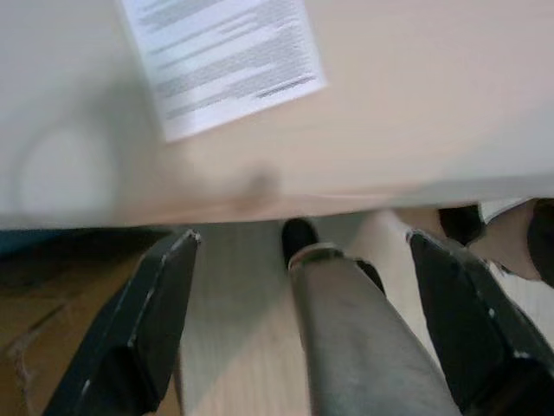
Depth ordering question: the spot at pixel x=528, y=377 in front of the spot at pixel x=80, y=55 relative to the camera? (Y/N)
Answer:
Y.
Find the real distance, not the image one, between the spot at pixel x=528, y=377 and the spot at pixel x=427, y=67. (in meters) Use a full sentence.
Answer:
The vector from the spot at pixel x=528, y=377 to the spot at pixel x=427, y=67 has a length of 0.183 m.
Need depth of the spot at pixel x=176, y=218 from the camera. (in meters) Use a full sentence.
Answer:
The spot at pixel x=176, y=218 has a depth from the camera of 0.244 m.
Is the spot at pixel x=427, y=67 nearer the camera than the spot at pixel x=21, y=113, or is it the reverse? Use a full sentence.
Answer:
Of the spot at pixel x=427, y=67 and the spot at pixel x=21, y=113, nearest the camera position is the spot at pixel x=427, y=67.
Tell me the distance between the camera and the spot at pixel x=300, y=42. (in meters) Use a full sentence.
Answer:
The spot at pixel x=300, y=42 lies at roughly 0.212 m from the camera.
